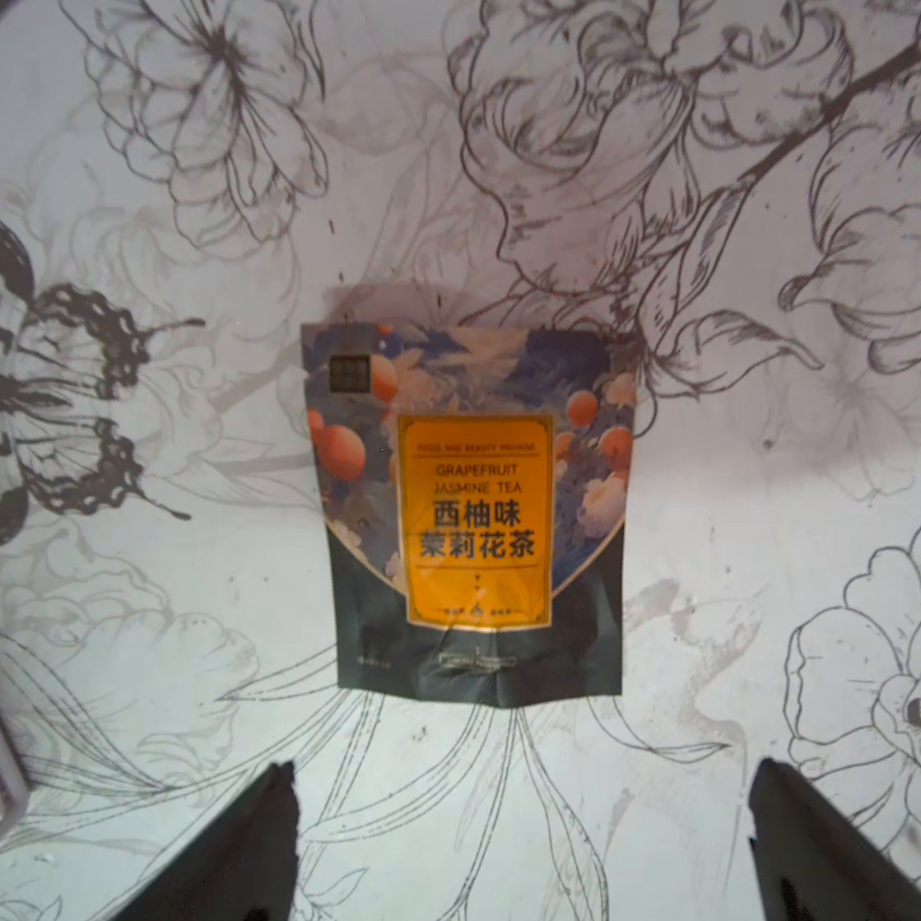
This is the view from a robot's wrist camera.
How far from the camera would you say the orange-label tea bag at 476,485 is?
13.6 centimetres
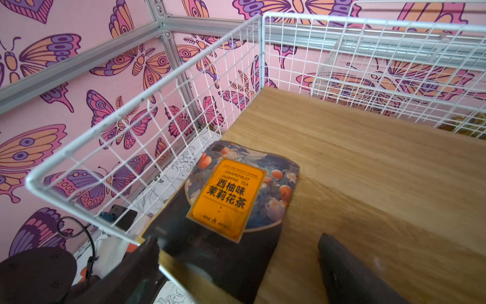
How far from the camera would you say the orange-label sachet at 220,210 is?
10.9 centimetres
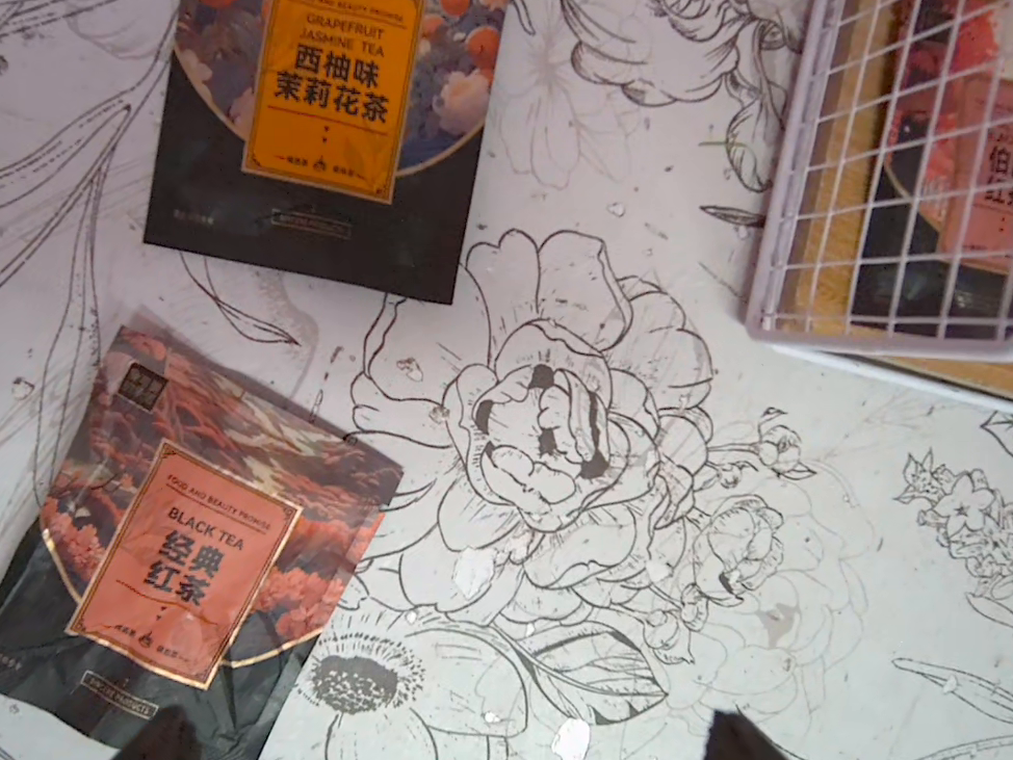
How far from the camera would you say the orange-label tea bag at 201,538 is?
17.2 centimetres
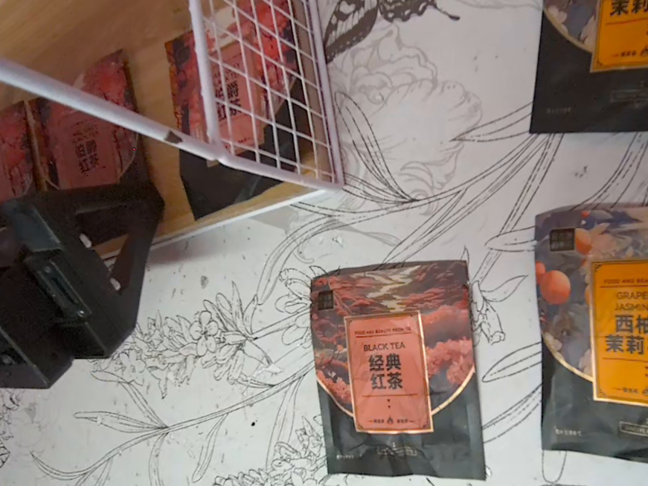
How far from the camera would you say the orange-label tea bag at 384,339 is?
22.8 centimetres
